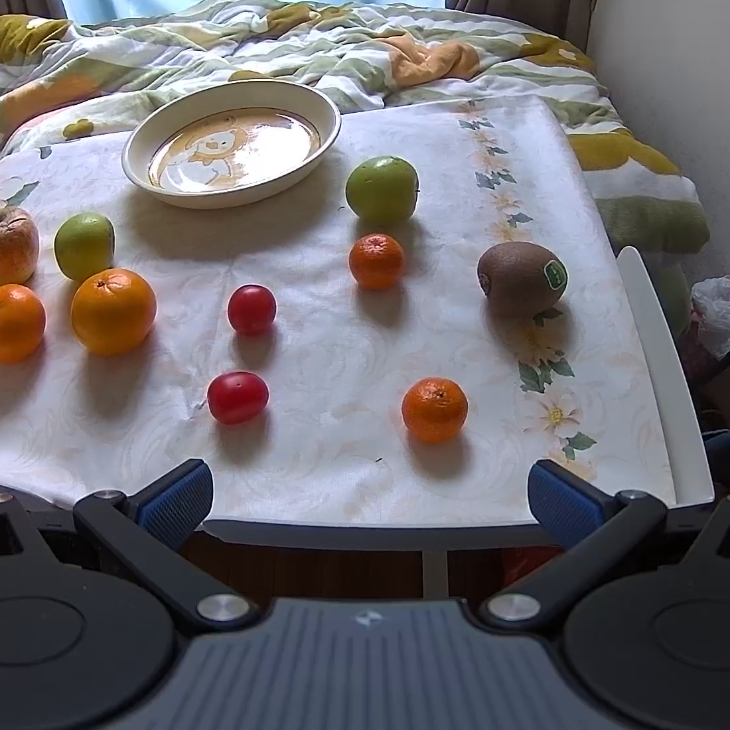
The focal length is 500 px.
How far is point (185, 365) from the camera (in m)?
0.295
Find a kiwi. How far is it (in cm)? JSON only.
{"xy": [521, 279], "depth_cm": 29.4}
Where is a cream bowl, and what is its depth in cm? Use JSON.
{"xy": [332, 113], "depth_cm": 40.4}
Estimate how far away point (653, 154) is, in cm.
57.6
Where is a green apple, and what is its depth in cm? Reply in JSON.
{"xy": [381, 190], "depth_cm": 33.5}
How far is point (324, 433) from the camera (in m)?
0.272
